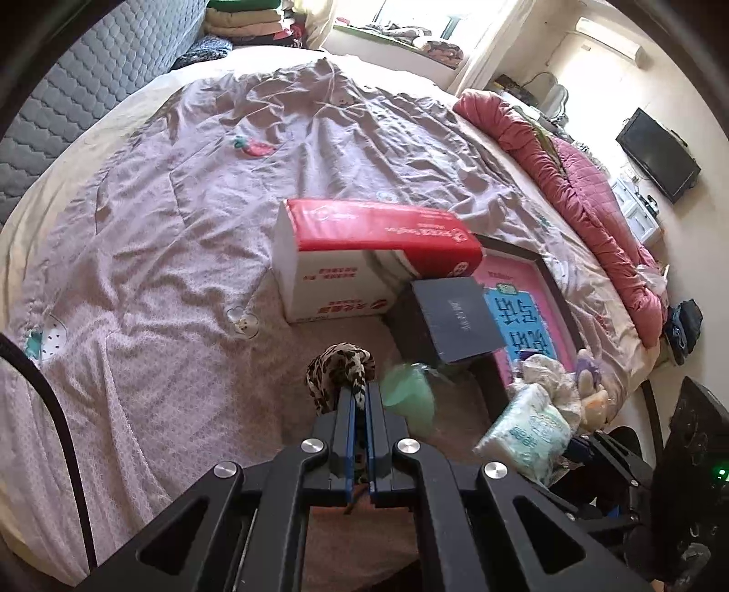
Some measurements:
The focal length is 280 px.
If you measured straight from the spot at pixel <286, 424> to the red tissue box at <365, 255> with a ruler, what would you get? Answer in mm. Answer: About 132 mm
Does the camera see the red tissue box at <365, 255> at a greater distance than the spot at pixel <280, 317>? Write 1 for yes and 0 for no. Answer: 0
For this image, determine the depth of the spot at pixel <558, 267>. Answer in mm. Answer: About 449 mm
